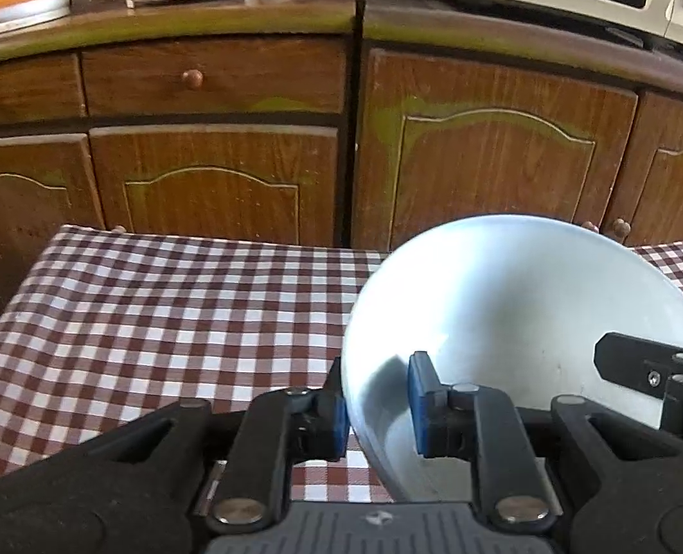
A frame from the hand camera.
1. Between the point at column 141, row 133 and the point at column 326, row 470, which is further from where the shot was taken? Tell me briefly.
That's the point at column 141, row 133.
2. Taking depth into account, what's the distance between the point at column 243, row 210 and the point at column 141, row 133? Tell me briefly.
That's roughly 18.6 cm.
3. Which is farther out, the point at column 616, row 228 or the point at column 148, row 10? Tell me briefly.
Farther: the point at column 616, row 228
4. So how far away from us is the point at column 363, row 485 in this picture? Tell me briefly.
I'd say 32.5 cm.
5. Which is closest to the camera between the point at column 243, row 210 and the point at column 608, row 292? Tell me briefly.
That would be the point at column 608, row 292.
6. Let me check the distance from the point at column 148, row 10 to the point at column 608, row 292. Tell me briefly.
Looks like 65.2 cm.
